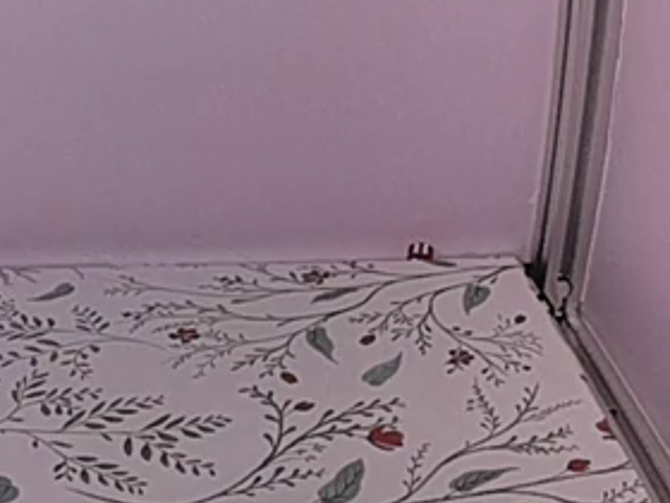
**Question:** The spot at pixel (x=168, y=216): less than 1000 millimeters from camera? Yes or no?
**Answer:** yes

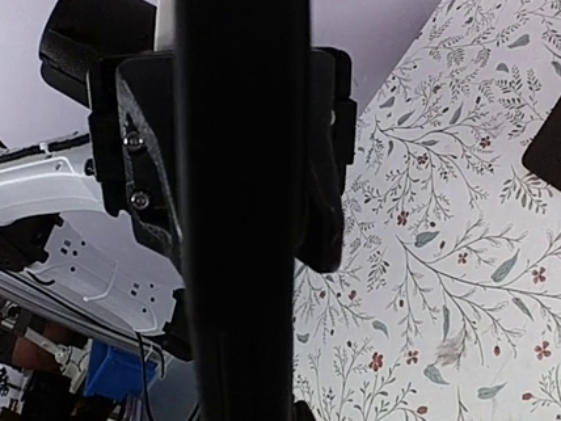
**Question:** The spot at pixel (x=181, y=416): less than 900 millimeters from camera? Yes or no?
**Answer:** yes

